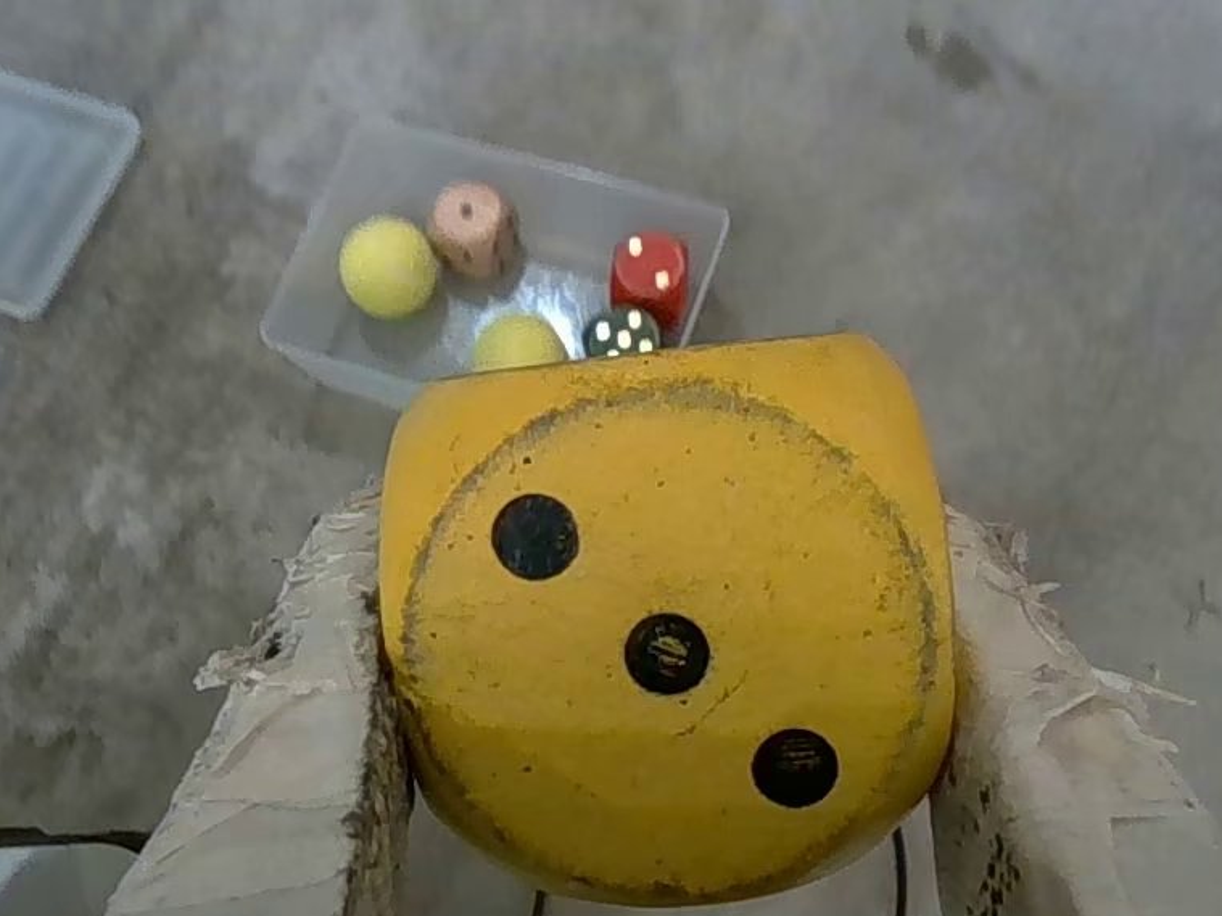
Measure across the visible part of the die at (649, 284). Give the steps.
Real span ≈ 5.3 cm
Edges: (649, 232), (649, 313)
Span in the image = 313 − 232 = 81 px
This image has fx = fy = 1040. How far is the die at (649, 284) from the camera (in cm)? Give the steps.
Distance = focal length × real span ÷ span in the image = 1040 × 5.3 ÷ 81 = 68.0 cm
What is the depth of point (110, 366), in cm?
74.5
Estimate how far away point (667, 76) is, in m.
0.760
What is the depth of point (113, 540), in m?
0.712
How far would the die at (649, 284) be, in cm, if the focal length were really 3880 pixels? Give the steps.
Distance = focal length × real span ÷ span in the image = 3880 × 5.3 ÷ 81 = 253.9 cm
